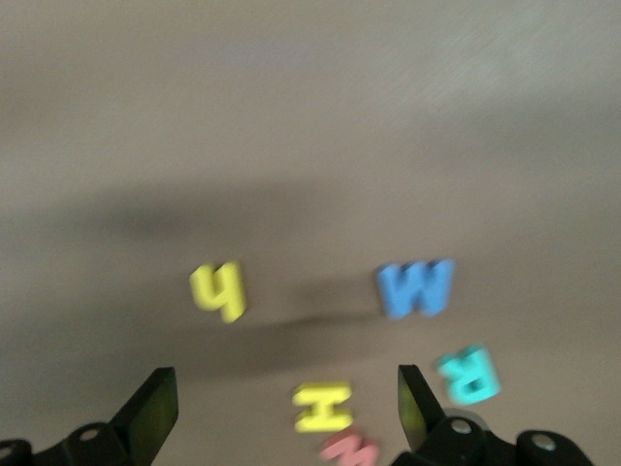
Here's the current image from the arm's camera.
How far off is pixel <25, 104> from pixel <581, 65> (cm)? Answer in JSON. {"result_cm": 29.6}
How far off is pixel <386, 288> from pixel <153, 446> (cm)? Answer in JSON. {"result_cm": 13.9}
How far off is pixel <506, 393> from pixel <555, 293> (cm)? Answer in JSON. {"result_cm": 7.2}
